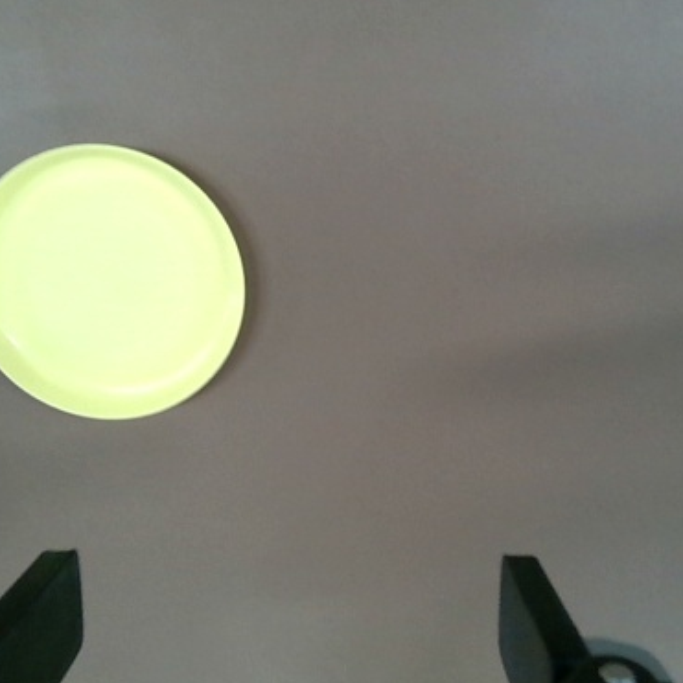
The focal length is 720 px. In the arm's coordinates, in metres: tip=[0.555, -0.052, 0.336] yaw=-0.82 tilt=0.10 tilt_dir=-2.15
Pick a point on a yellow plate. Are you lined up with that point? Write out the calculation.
Yellow plate: at (105, 284)
Spot straight below the gripper: (312, 297)
Offset right in the image ≈ -0.140 m
Offset up in the image ≈ 0.013 m
Image right, in the arm's axes = (cos(yaw), sin(yaw)) = (cos(-0.82), sin(-0.82)) = (0.682, -0.731)
Image up, in the arm's axes = (-sin(yaw), cos(yaw)) = (0.731, 0.682)
Move = offset right × image right + offset up × image up = -0.140 × (0.682, -0.731) + 0.013 × (0.731, 0.682) = (-0.086, 0.111) m
Goal = tip + move = (0.555, -0.052) + (-0.086, 0.111) = (0.469, 0.059) m
Length of the move = √((-0.086)² + 0.111²) = 0.140 m
Lined up (within 0.02 m)? 0.140 ≥ 0.02, so no
